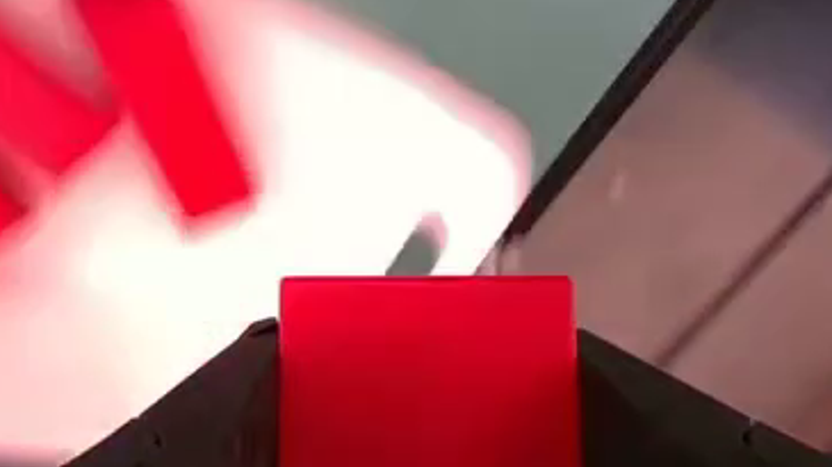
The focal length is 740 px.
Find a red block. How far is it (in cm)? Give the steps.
Pixel: (431, 392)
Edges: (281, 394), (577, 394)
Size in the image = 577 - 281 = 296 px
Actual size: about 3.7 cm
Depth = focal length * actual size / size in the image = 740 * 3.7 / 296 = 9.2 cm
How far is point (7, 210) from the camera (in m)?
0.22
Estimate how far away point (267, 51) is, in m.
0.24
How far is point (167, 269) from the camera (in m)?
0.27
